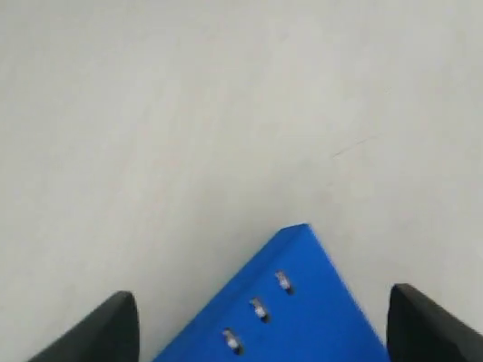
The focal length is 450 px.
Fingertips to the blue binder: how far? Measure in inches. 4.1 inches
